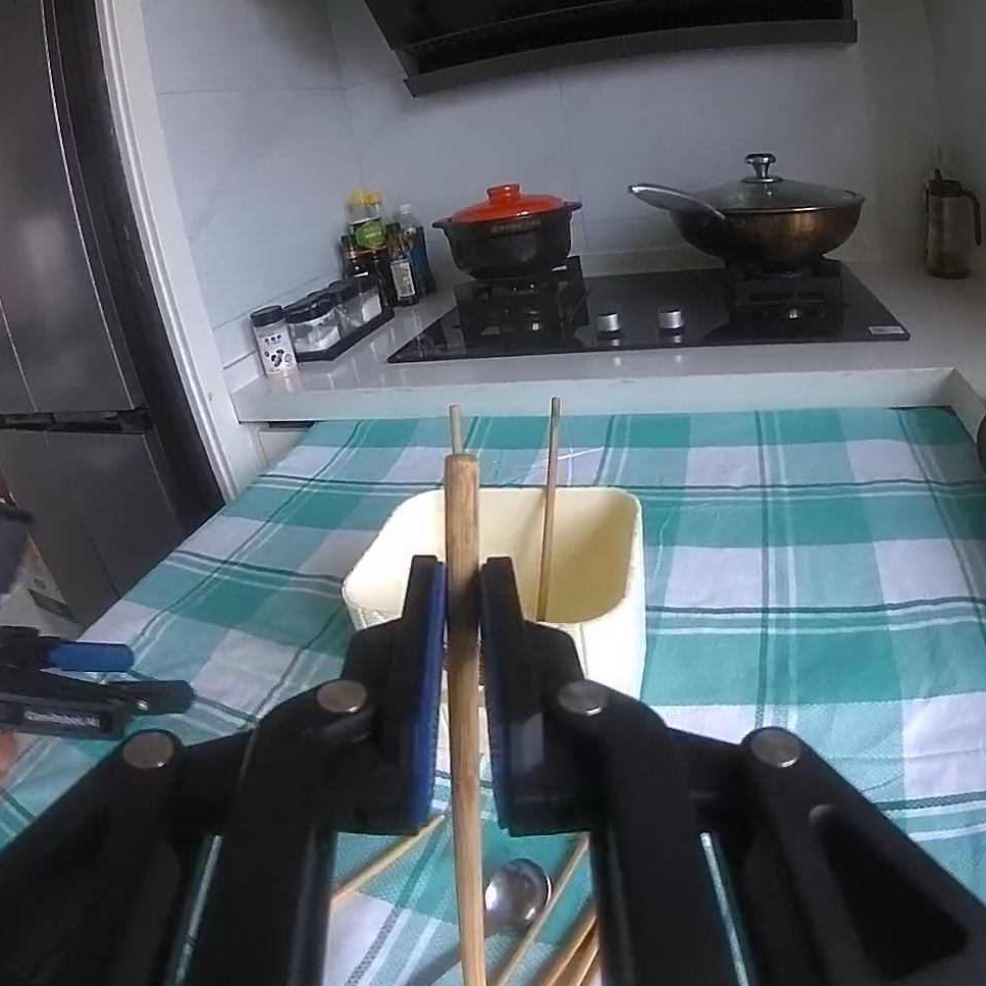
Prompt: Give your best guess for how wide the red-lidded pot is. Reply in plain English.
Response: The breadth of the red-lidded pot is about 0.207 m.

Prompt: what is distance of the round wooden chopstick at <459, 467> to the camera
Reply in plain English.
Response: In camera coordinates, the round wooden chopstick at <459, 467> has a depth of 0.140 m.

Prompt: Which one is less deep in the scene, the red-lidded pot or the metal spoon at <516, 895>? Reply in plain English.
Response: Of the red-lidded pot and the metal spoon at <516, 895>, the shallower in depth is the metal spoon.

